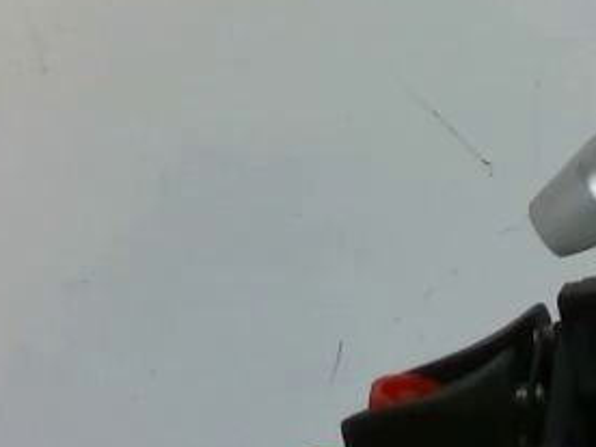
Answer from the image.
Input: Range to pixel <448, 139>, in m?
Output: 0.826
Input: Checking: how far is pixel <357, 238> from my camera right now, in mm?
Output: 807
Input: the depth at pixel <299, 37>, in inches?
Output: 29.9
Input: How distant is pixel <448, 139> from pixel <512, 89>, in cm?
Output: 5.8
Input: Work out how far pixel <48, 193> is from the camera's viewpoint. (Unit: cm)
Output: 70.5
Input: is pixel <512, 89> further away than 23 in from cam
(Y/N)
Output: Y.
